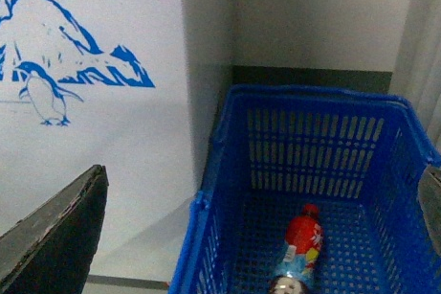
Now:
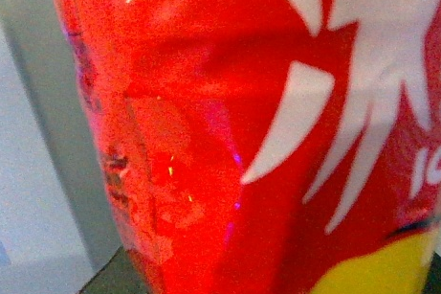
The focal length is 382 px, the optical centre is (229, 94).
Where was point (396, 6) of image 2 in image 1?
out of view
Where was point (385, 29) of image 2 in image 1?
out of view
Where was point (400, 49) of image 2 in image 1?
out of view
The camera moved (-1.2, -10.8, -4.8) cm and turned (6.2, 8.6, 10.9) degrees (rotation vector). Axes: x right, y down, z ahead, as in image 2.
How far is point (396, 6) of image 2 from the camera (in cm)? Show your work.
Match in image 1: out of view, so can't triangulate
Depth by eye ≈ 5.7 cm
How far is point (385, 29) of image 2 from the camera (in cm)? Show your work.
Match in image 1: out of view, so can't triangulate
Depth by eye ≈ 5.7 cm
